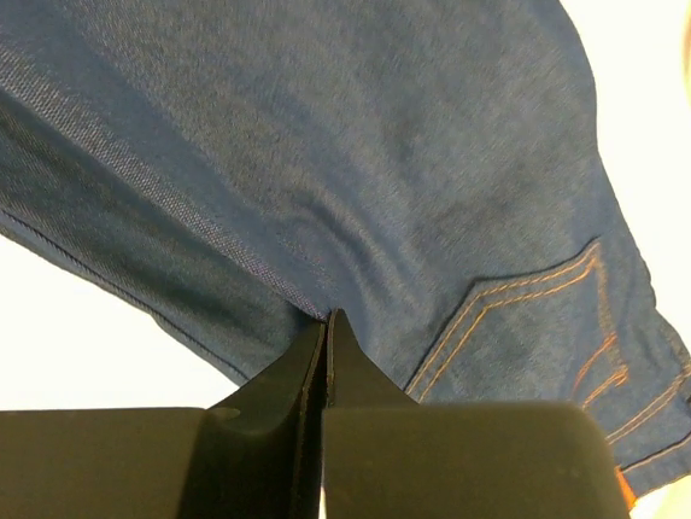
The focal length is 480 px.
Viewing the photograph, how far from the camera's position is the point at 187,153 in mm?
160

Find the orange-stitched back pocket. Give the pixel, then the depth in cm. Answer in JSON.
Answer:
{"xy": [537, 316], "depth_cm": 20.8}

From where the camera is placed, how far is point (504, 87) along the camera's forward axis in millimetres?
185

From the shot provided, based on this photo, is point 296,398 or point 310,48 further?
point 310,48

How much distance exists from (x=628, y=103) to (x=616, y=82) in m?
0.017

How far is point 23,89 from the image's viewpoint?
130mm

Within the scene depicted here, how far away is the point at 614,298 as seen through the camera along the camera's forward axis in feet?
0.904

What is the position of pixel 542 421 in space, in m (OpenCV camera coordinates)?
(0.014, 0.012, 0.034)

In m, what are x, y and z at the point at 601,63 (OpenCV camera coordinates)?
(0.141, -0.108, 0.262)

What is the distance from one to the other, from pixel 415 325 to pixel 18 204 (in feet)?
0.496

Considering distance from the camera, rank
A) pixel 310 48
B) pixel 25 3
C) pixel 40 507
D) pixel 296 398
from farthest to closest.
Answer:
1. pixel 310 48
2. pixel 25 3
3. pixel 296 398
4. pixel 40 507

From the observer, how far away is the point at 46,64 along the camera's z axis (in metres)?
0.132

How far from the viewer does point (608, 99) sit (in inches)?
10.67

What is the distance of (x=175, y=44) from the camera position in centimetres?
15.5

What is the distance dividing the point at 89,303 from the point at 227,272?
6.2 cm

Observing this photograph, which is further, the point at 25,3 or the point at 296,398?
the point at 25,3

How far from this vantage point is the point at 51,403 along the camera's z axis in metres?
0.185

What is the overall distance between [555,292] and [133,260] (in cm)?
17.0
